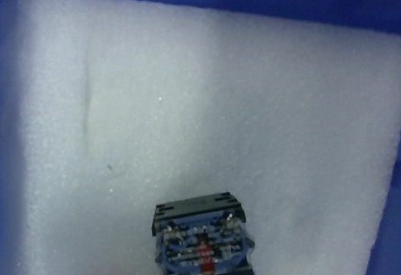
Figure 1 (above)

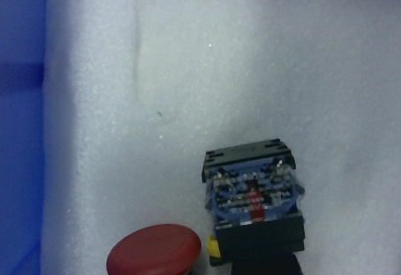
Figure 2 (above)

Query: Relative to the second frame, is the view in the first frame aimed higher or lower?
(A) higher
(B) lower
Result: A
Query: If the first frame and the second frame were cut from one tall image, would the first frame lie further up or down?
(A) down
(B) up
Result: B
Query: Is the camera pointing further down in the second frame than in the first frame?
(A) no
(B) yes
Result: B
